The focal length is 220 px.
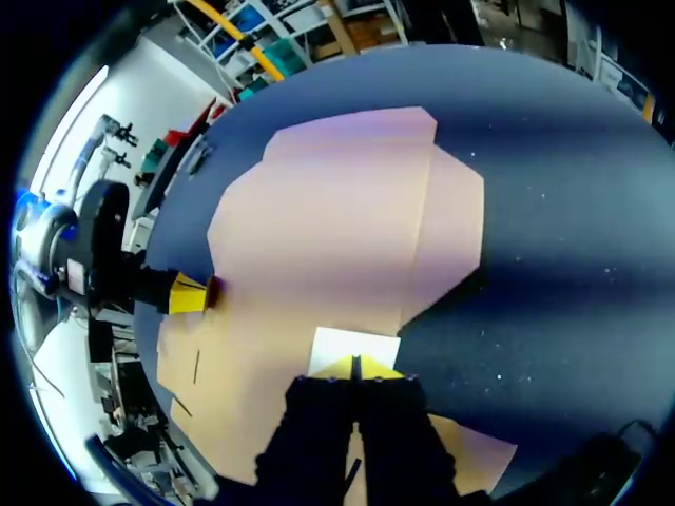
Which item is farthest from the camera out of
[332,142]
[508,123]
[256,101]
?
[256,101]

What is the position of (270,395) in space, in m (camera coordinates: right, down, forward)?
(-0.061, 0.092, 0.136)

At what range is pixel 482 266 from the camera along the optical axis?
0.347 feet

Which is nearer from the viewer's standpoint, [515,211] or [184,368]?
[515,211]

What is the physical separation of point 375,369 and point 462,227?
89 millimetres

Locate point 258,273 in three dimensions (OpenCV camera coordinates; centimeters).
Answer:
(-7.6, 0.2, 16.8)

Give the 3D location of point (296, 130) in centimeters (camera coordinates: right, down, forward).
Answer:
(-6.4, -16.0, 20.8)

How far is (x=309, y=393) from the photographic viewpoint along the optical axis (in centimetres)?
6.9

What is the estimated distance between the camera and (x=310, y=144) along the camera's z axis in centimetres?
18.9

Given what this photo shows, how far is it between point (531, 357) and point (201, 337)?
0.274m

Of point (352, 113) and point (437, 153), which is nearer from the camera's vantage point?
point (437, 153)

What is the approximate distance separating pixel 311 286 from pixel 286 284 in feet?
0.074

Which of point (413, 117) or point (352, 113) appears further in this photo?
point (352, 113)

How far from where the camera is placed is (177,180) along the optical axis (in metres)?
0.419

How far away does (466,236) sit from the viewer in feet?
0.366

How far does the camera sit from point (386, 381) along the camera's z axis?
0.077 meters

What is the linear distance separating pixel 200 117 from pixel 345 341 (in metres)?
1.306

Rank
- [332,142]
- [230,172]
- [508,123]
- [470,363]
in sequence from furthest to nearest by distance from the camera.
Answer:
[230,172] > [332,142] > [508,123] > [470,363]

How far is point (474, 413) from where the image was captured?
8.6 cm

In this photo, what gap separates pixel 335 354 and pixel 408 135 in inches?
6.57

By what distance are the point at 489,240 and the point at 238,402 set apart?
0.221 metres

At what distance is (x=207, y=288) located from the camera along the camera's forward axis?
17.6cm

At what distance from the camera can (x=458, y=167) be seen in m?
0.124
